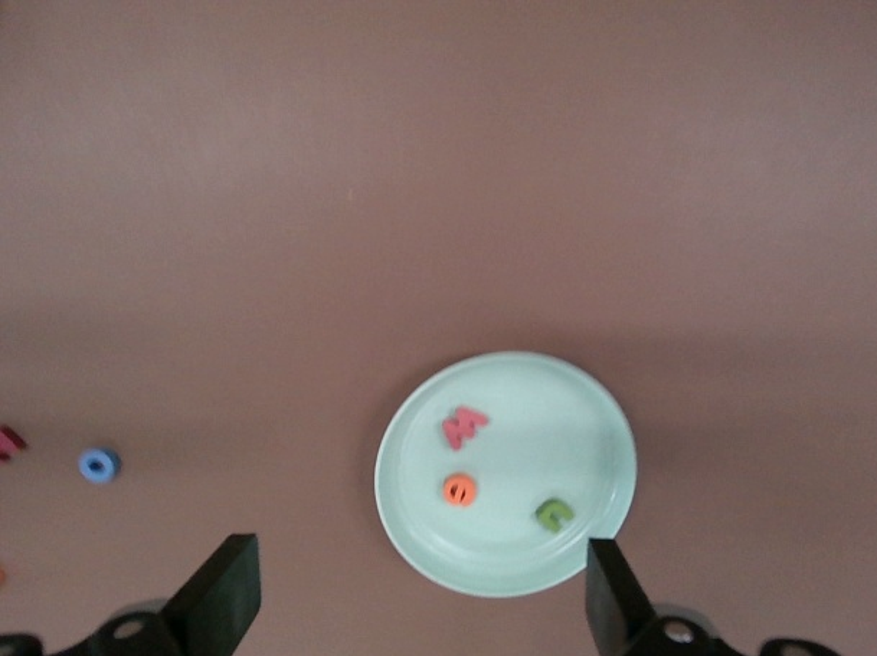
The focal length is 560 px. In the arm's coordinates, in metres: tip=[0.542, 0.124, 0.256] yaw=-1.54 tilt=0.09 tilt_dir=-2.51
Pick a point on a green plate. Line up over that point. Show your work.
Green plate: pixel (555, 442)
Where the gripper would land: (428, 359)
Error right in the picture ≈ 0.098 m
Error up in the picture ≈ -0.067 m
Picture right, in the arm's axes = (cos(yaw), sin(yaw)) = (cos(-1.54), sin(-1.54)) = (0.031, -1.000)
Picture up, in the arm's axes = (-sin(yaw), cos(yaw)) = (1.000, 0.031)
Move = error right × picture right + error up × picture up = 0.098 × (0.031, -1.000) + (-0.067) × (1.000, 0.031) = (-0.064, -0.100) m
New position = tip + move = (0.542, 0.124) + (-0.064, -0.100) = (0.478, 0.024) m
Distance to move = √((-0.064)² + (-0.100)²) = 0.119 m
Already lined up (within 0.02 m)? 0.119 ≥ 0.02, so no
